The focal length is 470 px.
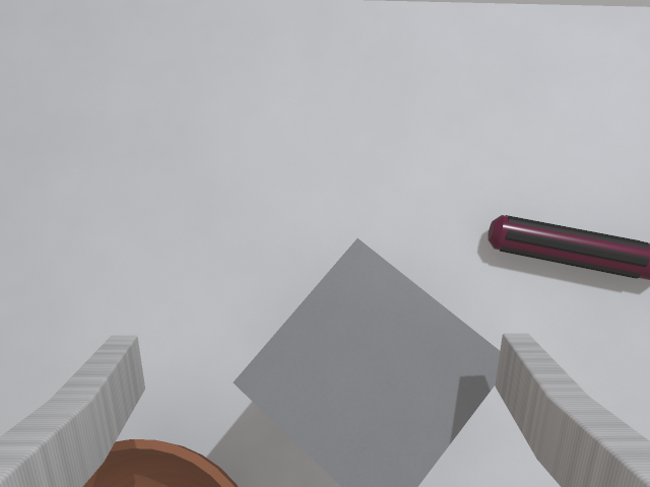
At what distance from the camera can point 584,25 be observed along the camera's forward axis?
0.231 m

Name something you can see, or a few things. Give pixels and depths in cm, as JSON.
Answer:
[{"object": "screwdriver", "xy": [571, 247], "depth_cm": 18.8}, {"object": "cube", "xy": [372, 374], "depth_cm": 14.0}]

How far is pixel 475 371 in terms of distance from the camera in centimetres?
13.8

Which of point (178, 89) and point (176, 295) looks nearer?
point (176, 295)

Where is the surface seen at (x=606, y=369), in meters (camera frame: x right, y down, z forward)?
(0.114, 0.051, 0.190)

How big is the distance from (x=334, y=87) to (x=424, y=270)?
0.101m

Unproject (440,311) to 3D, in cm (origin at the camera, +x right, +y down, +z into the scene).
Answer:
(3.5, 2.1, 14.3)

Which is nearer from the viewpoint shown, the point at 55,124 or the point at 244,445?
the point at 244,445

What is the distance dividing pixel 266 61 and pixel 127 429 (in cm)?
18.6

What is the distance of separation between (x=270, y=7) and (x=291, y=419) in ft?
0.690

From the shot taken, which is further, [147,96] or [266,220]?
[147,96]

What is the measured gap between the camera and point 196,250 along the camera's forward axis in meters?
0.217

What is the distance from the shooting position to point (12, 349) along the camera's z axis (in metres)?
0.212

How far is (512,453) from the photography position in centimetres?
18.5

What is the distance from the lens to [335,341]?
14.3 cm

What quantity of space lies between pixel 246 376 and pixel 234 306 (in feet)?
0.228

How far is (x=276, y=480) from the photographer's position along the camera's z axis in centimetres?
18.9

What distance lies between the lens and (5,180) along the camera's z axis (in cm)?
23.5
